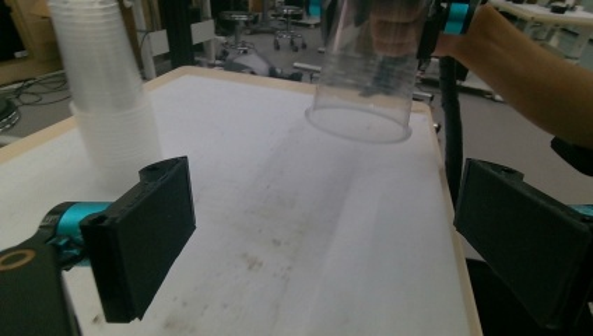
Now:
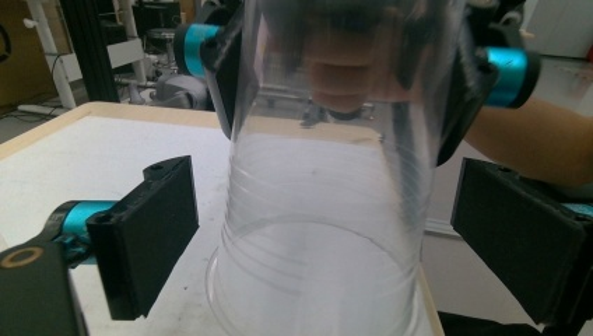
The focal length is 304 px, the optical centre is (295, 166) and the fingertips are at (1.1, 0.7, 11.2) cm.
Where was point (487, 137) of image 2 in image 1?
[520, 95]
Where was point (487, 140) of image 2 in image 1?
[521, 98]
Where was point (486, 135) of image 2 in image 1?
[519, 92]
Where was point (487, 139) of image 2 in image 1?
[521, 96]
